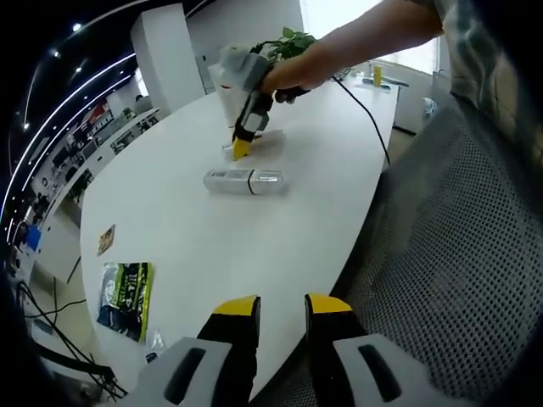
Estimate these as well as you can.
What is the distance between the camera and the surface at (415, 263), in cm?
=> 11.5
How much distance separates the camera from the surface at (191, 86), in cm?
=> 200.4
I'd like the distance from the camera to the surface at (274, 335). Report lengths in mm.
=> 137
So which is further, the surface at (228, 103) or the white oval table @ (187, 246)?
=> surface at (228, 103)
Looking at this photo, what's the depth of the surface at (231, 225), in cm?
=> 22.4
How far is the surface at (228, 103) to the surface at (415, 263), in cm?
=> 39.6
